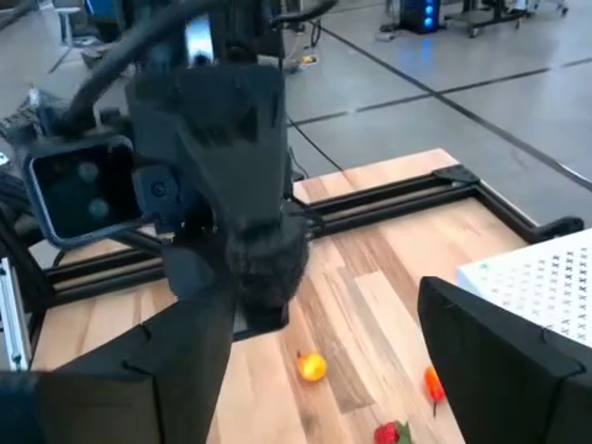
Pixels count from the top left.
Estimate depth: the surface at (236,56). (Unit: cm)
Maybe 16.6 cm.
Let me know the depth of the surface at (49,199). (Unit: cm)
About 16.6 cm from the camera.
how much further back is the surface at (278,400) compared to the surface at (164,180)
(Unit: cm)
Estimated 27.1 cm.
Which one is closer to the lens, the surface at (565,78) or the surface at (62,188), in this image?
The surface at (62,188), it seems.
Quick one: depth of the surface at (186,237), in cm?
That's 18.5 cm.
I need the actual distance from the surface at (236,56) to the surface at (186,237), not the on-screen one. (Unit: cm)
~8.3 cm
